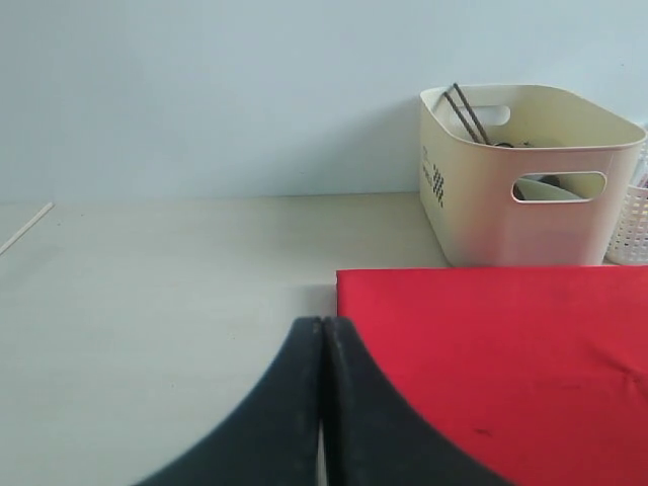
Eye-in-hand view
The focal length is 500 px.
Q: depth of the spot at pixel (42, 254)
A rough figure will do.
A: 57 cm.
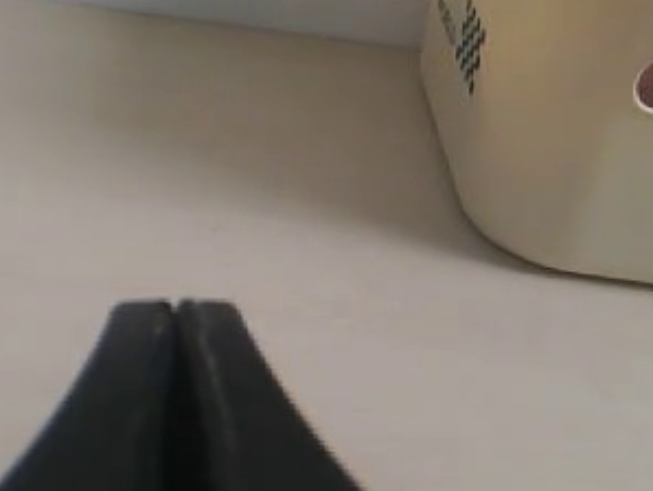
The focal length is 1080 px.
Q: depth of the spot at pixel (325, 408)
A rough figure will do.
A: 41 cm.
